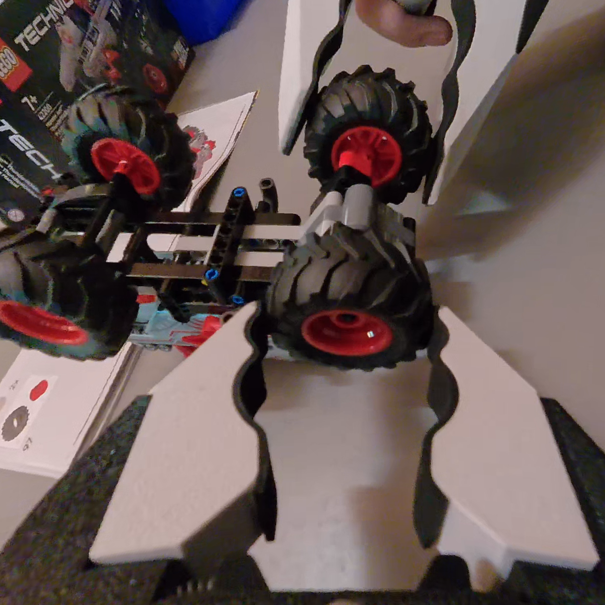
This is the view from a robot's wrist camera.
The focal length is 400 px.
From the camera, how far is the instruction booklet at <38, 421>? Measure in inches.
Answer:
Approximately 11.2 inches.
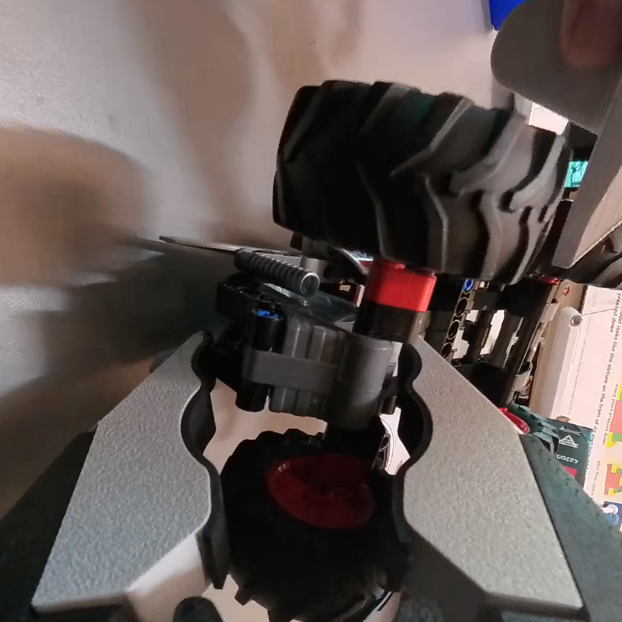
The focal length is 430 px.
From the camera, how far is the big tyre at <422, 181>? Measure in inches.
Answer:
Approximately 3.4 inches.
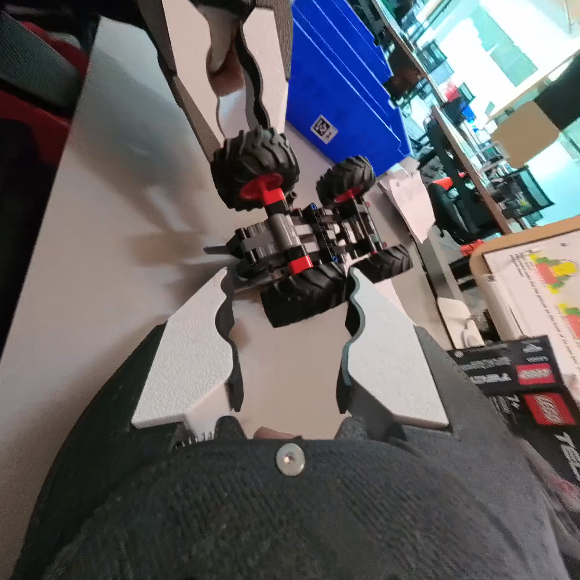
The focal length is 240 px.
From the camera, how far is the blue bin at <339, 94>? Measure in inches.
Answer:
Approximately 14.8 inches.
